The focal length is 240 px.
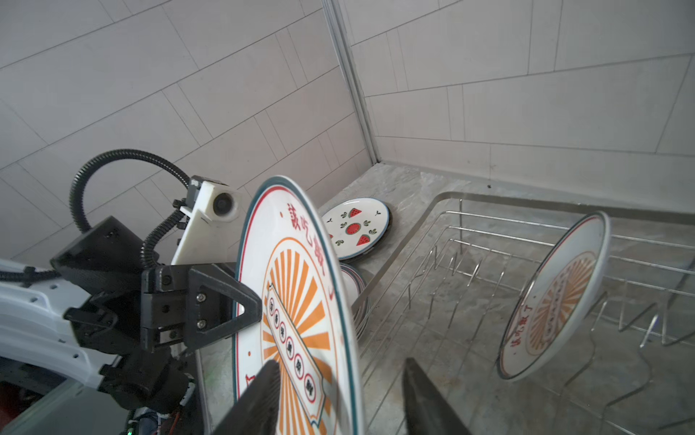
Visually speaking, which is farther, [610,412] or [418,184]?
[418,184]

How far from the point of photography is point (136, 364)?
0.367 m

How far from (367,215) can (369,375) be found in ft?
1.143

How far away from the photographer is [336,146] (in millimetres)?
821

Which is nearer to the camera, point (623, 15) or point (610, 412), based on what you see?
point (610, 412)

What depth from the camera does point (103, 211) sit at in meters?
0.566

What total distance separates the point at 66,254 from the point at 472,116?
0.691m

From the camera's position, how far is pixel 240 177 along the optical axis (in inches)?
27.46

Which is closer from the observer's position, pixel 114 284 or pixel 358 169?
pixel 114 284

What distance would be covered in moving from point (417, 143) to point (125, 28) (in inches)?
28.29

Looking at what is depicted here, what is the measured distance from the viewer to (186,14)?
53.9 centimetres

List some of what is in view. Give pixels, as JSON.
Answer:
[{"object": "rack", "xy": [521, 207]}]

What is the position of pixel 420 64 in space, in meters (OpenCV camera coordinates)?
(0.201, -0.371, 0.569)

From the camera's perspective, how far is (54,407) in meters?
0.578

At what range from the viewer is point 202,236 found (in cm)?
23.0

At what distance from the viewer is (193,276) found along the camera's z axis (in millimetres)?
207

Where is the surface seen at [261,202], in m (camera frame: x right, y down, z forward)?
(-0.048, -0.019, 0.158)

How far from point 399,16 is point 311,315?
0.673m
